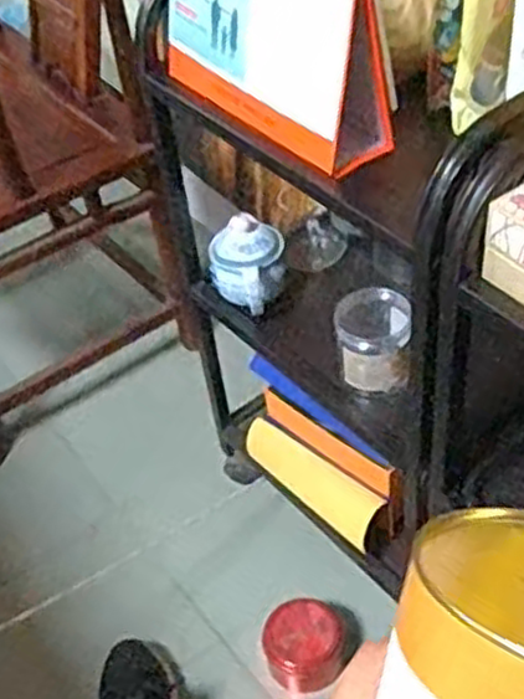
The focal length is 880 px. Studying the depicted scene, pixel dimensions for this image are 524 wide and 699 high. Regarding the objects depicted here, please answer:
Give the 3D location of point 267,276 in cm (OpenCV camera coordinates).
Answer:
(0.8, -8.7, 108.1)

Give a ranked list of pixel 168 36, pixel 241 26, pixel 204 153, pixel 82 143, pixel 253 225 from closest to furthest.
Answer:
pixel 241 26, pixel 168 36, pixel 253 225, pixel 82 143, pixel 204 153

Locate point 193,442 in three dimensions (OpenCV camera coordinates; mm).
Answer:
(-115, 158, 1495)

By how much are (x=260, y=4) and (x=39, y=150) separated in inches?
21.99

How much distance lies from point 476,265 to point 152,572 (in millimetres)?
807

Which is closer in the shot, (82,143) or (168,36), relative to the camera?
(168,36)

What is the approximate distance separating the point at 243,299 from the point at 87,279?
29.04 inches

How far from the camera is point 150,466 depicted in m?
1.484

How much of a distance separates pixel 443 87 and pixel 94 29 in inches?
28.79

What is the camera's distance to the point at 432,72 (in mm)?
858

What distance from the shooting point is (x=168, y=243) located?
4.834 feet

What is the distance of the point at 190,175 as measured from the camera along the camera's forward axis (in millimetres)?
1632

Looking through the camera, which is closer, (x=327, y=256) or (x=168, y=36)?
(x=168, y=36)

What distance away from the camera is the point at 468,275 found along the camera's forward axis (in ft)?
2.257

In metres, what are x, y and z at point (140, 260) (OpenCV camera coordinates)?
(-0.198, -0.145, 1.499)

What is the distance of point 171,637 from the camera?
1.285 meters

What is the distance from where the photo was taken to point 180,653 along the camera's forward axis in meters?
1.278

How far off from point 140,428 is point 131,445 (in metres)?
0.034

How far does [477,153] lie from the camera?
0.657m

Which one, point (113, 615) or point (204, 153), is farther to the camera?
point (204, 153)

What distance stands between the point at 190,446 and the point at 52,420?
9.32 inches

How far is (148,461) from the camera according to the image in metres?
1.486

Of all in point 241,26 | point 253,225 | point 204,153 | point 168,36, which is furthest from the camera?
point 204,153
